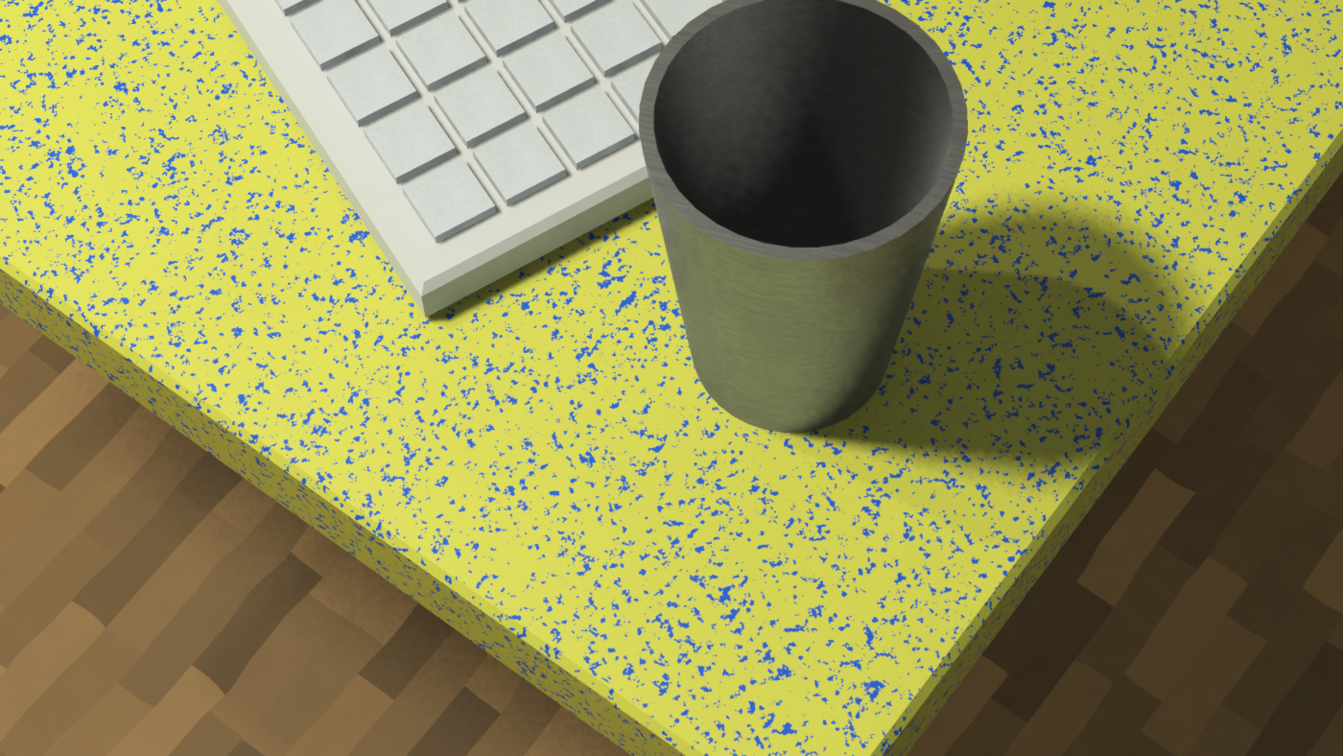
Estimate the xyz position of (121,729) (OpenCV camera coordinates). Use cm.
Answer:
(-27.0, 17.3, 128.9)

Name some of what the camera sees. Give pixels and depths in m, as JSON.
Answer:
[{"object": "cup", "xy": [799, 172], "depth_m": 0.592}]

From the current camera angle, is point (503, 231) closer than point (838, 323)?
No

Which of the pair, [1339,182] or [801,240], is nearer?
[801,240]

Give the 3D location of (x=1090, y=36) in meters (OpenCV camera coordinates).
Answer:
(0.104, -0.085, 0.654)

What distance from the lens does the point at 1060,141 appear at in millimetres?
639

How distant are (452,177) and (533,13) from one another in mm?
50

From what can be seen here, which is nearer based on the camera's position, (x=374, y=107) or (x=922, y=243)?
(x=922, y=243)

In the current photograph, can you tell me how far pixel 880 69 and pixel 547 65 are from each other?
0.351 feet

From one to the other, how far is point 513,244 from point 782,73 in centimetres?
8.5

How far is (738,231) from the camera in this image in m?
0.60

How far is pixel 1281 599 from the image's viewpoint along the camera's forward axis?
131.3cm

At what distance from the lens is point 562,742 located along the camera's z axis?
128.3cm

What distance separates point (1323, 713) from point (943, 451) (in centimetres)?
74.6

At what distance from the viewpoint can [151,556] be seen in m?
1.33

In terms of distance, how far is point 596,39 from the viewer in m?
0.63

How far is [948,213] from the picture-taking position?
2.067 ft

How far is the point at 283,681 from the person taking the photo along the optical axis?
1300 millimetres
